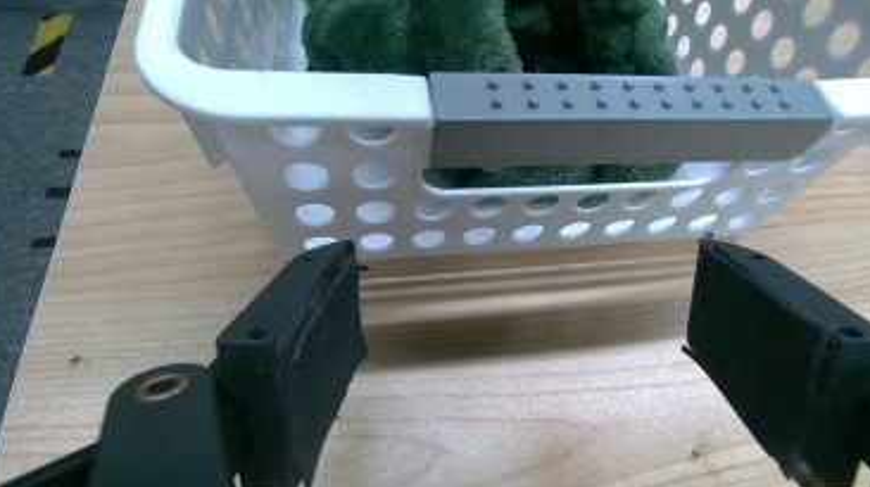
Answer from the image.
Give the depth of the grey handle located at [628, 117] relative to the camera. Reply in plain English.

Roughly 4 in from the viewpoint.

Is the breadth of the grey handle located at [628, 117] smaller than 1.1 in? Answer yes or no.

yes

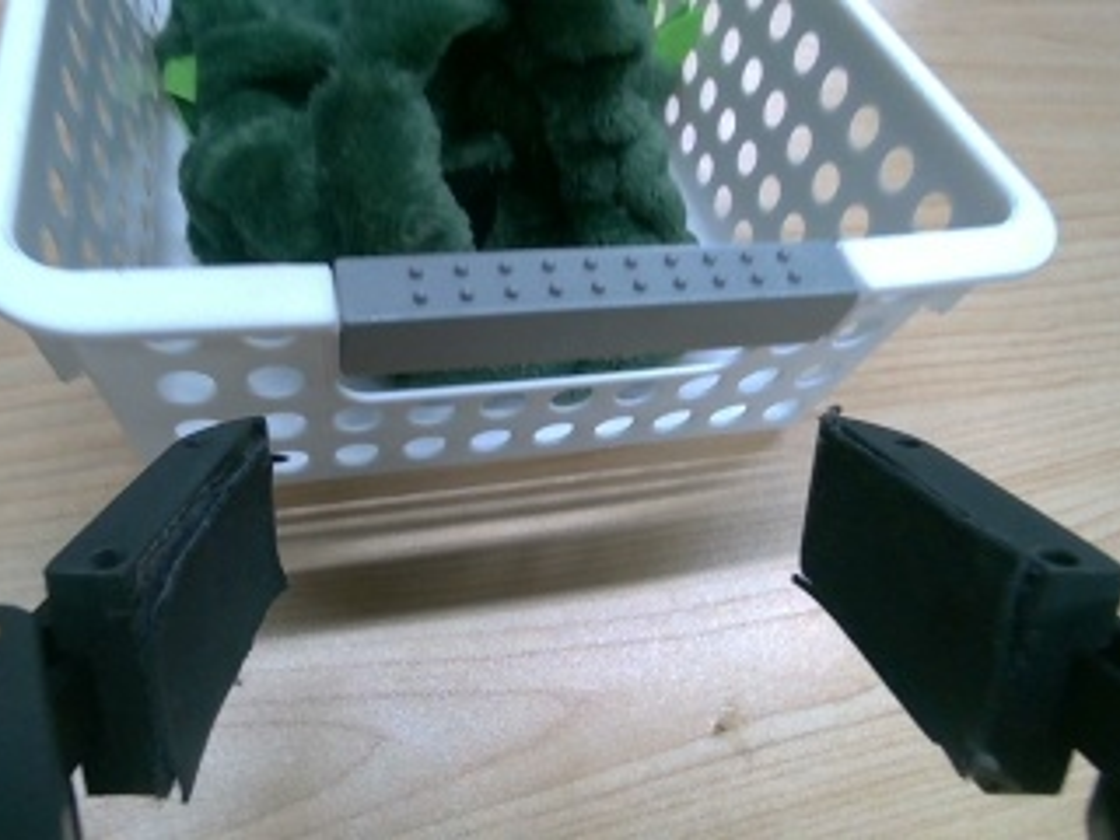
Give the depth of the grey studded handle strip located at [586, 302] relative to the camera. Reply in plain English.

Roughly 4 in from the viewpoint.

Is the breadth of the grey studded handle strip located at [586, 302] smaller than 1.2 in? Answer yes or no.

yes

